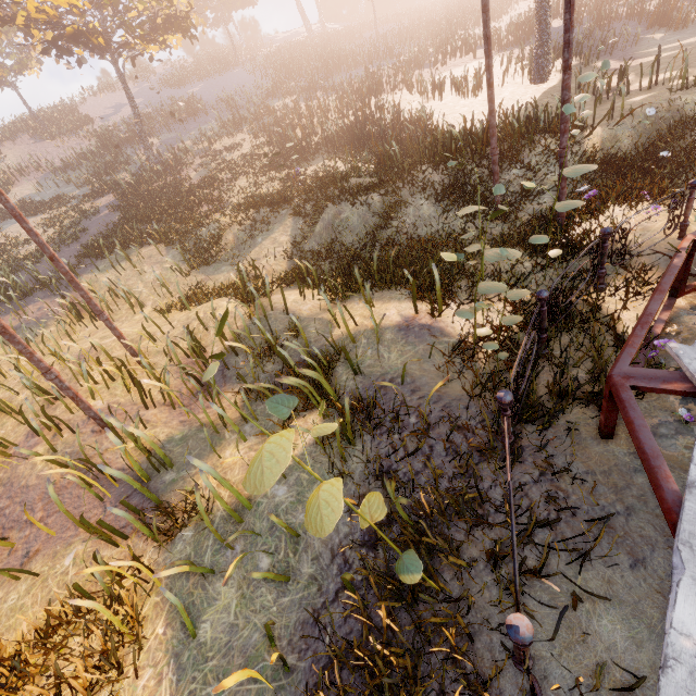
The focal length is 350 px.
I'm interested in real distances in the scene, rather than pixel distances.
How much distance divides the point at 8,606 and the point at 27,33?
96.4 ft

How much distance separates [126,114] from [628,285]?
45.1 meters

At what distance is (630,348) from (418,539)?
3007mm

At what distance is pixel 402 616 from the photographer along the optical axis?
10.8ft

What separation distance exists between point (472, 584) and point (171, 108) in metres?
41.2

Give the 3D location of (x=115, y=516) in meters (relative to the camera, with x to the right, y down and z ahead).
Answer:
(-3.50, 2.53, 5.24)

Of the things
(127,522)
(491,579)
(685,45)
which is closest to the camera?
(491,579)

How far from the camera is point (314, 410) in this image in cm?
575

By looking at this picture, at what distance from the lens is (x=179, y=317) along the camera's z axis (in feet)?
32.4

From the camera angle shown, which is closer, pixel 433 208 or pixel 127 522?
pixel 127 522

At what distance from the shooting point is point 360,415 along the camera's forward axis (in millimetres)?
5305

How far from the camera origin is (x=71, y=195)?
2469 cm

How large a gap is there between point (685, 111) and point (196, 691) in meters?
16.1

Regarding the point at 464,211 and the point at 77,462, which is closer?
the point at 464,211

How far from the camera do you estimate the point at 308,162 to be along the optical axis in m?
18.6

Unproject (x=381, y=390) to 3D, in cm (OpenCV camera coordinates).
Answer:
(54, 69, 561)

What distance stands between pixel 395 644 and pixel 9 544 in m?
5.95

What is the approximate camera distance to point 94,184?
24750 millimetres

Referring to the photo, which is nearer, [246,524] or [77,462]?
[246,524]

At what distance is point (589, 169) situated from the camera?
5254 millimetres

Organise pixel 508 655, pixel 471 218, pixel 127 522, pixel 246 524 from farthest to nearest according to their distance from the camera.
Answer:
1. pixel 471 218
2. pixel 127 522
3. pixel 246 524
4. pixel 508 655

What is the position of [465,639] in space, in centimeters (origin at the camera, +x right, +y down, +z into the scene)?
(98, 242, 288)

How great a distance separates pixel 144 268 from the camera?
46.5ft
